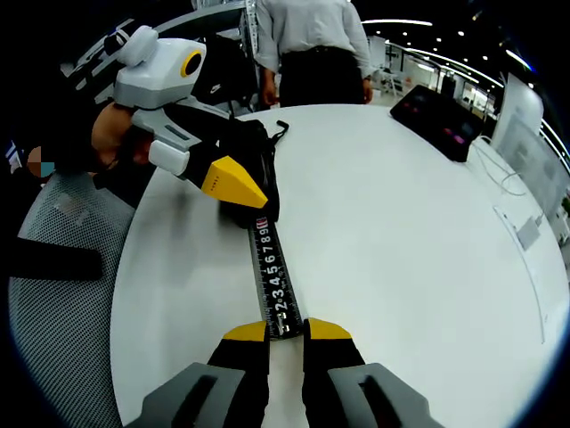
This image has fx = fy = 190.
What's the as-the-crow-flies distance from the spot at pixel 230,219 to the blade near 269,272? (in mm)
100 millimetres
Which is the far one, the blade near 269,272 or the spot at pixel 230,219?
the spot at pixel 230,219
Compute the depth of the spot at pixel 262,188 in camera coordinates. (in mm)
161 millimetres
